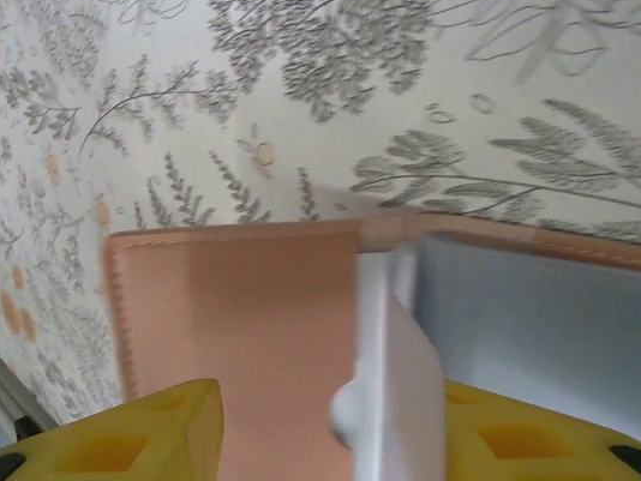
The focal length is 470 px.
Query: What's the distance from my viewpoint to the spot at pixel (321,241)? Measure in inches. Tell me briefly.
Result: Approximately 4.4 inches.
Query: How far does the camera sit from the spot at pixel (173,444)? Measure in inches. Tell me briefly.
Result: I'd say 2.6 inches.
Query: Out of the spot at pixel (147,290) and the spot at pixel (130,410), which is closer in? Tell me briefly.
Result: The spot at pixel (130,410) is closest.
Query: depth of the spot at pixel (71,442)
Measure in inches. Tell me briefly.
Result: Depth: 2.6 inches.
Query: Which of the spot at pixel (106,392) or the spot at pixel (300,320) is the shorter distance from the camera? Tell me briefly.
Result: The closer one is the spot at pixel (300,320).
